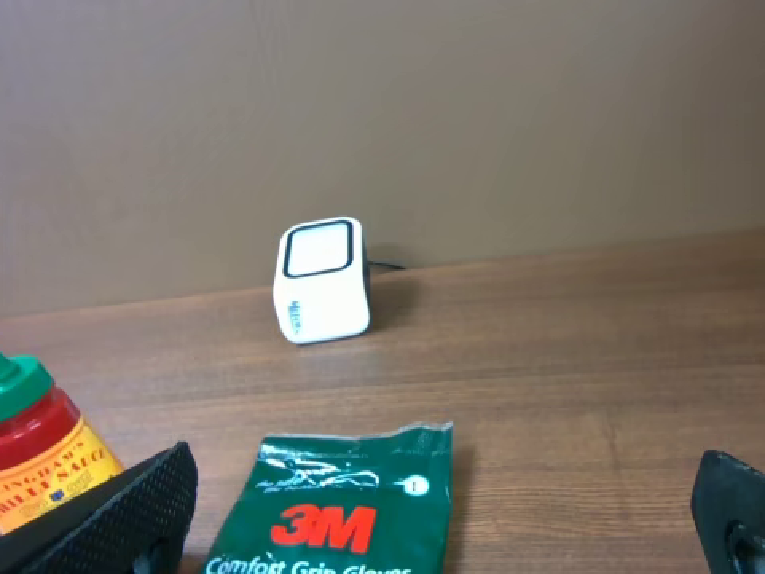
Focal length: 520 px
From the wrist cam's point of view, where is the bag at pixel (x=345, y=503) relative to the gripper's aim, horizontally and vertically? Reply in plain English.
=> The offset is 6.0cm left and 17.5cm down.
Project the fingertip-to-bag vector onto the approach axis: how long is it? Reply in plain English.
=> 15.4cm.
